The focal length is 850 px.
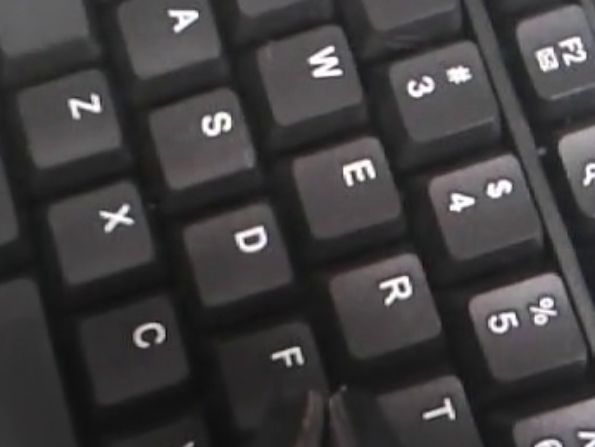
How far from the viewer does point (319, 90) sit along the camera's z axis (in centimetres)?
13.4

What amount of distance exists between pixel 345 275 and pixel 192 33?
46 millimetres

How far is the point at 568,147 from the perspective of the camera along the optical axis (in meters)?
0.129

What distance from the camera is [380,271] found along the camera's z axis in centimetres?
12.8

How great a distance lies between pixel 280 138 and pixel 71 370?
48mm

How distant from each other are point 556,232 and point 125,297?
0.220ft

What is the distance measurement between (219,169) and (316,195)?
16mm

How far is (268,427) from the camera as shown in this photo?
101mm

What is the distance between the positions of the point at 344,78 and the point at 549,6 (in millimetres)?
34

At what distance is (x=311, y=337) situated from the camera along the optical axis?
0.415 ft

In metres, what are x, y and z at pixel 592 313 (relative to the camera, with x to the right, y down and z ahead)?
(0.044, 0.013, 0.127)

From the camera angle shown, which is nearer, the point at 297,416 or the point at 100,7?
the point at 297,416

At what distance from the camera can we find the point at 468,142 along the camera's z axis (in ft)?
0.431

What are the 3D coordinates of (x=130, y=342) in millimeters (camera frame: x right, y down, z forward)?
(-25, 18, 128)

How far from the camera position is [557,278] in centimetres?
12.5

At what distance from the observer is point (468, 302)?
0.414 feet

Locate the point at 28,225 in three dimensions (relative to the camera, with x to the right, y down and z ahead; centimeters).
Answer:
(-4.2, 0.0, 13.4)

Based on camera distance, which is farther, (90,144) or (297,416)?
(90,144)

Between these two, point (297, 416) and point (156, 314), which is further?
point (156, 314)

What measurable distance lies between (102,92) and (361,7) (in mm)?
43

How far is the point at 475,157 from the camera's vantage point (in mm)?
131
